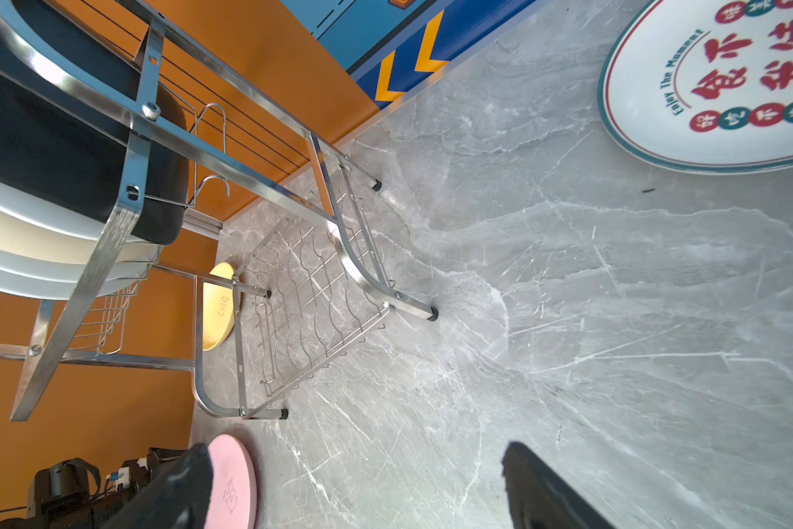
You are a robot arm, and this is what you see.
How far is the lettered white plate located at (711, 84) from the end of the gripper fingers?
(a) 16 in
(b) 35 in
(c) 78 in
(a) 16 in

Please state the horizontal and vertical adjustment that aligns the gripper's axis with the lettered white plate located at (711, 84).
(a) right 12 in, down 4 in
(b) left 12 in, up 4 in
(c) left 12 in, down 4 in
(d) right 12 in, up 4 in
(d) right 12 in, up 4 in

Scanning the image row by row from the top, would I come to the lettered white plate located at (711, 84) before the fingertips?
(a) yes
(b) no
(a) yes

